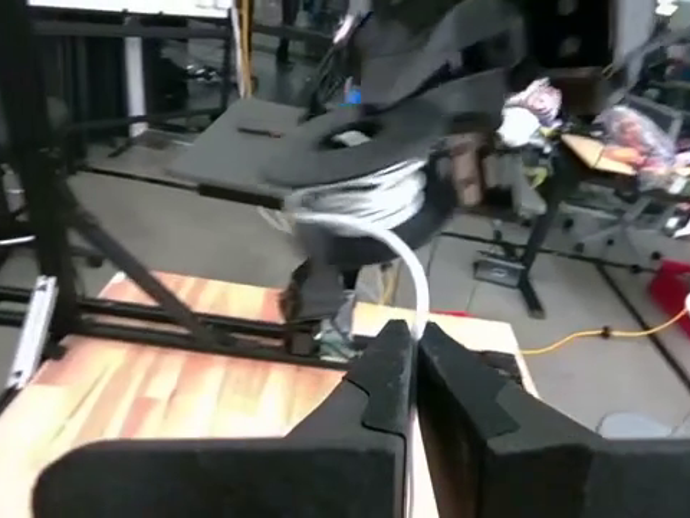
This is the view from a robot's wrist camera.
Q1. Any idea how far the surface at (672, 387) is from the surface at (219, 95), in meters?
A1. 3.294 m.

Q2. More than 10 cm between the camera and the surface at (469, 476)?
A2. No.

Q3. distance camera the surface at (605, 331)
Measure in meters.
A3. 2.372 m.

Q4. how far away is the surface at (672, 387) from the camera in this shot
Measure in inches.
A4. 82.9 in.

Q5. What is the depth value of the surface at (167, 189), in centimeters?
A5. 284.5 cm.

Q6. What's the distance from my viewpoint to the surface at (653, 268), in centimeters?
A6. 310.6 cm.

